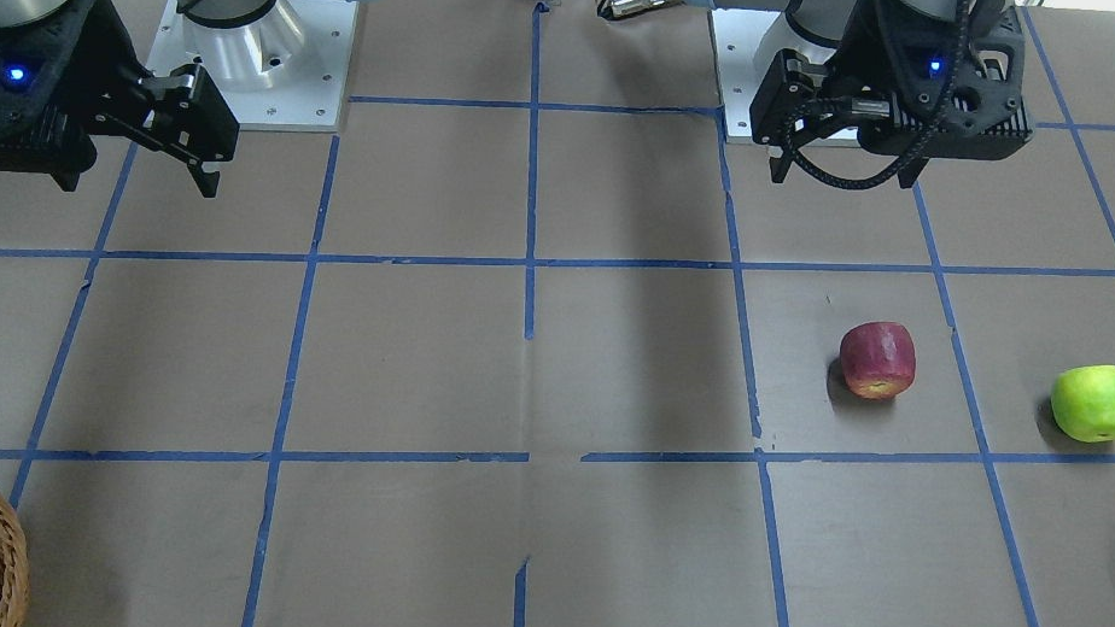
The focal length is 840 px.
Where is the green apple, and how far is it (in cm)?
(1090, 403), 84.0 cm
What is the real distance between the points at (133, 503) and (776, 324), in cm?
68.5
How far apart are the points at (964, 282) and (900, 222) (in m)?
0.105
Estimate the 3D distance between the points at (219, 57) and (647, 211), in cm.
55.6
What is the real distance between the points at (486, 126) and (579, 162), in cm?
13.3
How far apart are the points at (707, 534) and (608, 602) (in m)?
0.118
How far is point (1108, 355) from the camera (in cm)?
94.6
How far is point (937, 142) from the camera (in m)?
0.414
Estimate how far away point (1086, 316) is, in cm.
97.2
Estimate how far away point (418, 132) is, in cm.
105.6
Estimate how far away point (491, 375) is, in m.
0.899
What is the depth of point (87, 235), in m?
0.961
